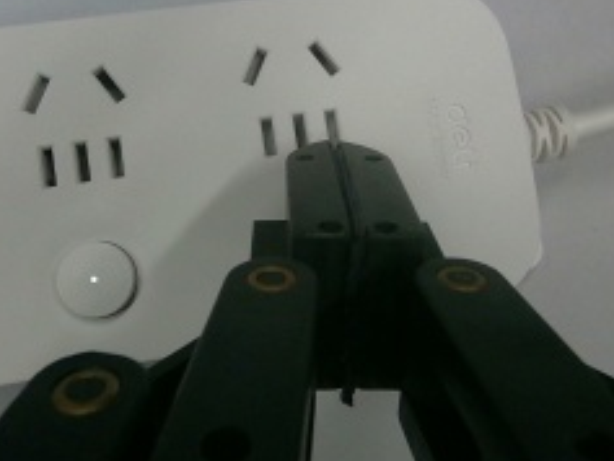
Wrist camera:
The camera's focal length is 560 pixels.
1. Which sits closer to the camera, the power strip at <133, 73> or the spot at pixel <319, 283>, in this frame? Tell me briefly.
The spot at pixel <319, 283> is nearer.
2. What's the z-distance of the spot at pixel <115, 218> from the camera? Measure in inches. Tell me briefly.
Maybe 4.1 inches.
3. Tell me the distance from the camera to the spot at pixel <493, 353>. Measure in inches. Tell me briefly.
It's 2.5 inches away.
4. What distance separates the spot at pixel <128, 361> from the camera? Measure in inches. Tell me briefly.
Approximately 2.5 inches.
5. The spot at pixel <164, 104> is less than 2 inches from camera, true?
Nope
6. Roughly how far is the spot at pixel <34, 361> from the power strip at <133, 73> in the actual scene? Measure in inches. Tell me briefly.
approx 2.2 inches
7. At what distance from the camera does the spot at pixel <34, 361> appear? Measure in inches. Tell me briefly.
Close to 4.0 inches.
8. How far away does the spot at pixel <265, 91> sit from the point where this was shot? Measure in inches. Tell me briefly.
4.3 inches, roughly.
